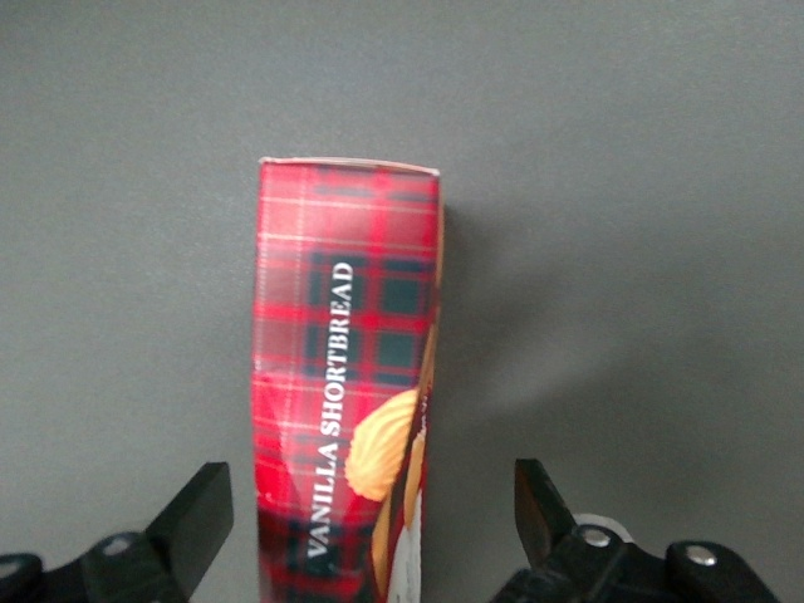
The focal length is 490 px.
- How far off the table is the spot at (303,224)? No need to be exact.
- 0.11 m
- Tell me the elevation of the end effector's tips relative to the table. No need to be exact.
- 0.05 m
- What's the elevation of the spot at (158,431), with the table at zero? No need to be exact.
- 0.00 m
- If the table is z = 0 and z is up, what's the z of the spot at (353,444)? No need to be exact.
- 0.11 m
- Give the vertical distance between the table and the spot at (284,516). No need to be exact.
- 0.11 m
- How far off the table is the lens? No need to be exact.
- 0.21 m
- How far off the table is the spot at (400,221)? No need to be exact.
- 0.10 m
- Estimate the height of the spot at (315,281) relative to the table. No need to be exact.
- 0.11 m
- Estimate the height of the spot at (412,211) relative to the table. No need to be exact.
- 0.10 m
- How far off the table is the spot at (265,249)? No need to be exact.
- 0.11 m
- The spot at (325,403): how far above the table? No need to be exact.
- 0.11 m
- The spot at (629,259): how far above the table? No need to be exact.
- 0.00 m
